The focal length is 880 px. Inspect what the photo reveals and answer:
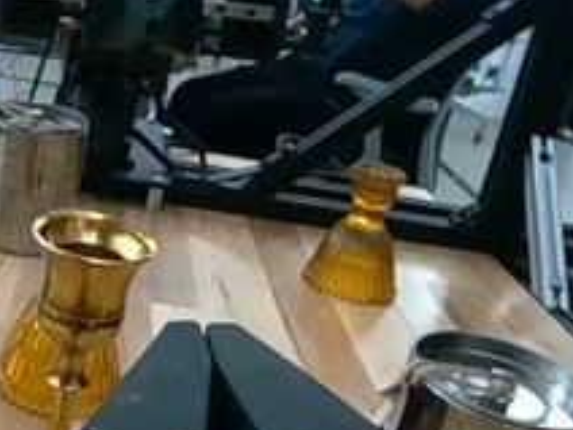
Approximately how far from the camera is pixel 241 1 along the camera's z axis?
60.1cm

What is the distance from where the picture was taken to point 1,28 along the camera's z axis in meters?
0.55

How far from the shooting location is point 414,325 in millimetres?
645

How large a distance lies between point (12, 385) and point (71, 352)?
41mm

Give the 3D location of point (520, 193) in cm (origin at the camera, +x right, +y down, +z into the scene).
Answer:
(20.1, -1.9, 82.5)

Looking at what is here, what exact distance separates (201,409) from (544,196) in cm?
74.7

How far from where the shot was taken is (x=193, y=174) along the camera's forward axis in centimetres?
77.6

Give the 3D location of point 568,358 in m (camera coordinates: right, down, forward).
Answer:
(0.194, 0.102, 0.659)

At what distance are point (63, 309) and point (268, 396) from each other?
0.34m

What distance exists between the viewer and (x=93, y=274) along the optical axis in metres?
0.40

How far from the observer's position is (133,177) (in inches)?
29.35

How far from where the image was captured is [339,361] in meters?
0.56

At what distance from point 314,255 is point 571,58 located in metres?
0.28

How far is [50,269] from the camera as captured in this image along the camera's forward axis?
402mm

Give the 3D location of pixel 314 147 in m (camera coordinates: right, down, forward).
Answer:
(0.020, -0.059, 0.793)

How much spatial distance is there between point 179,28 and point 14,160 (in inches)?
5.55

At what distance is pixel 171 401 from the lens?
81 millimetres
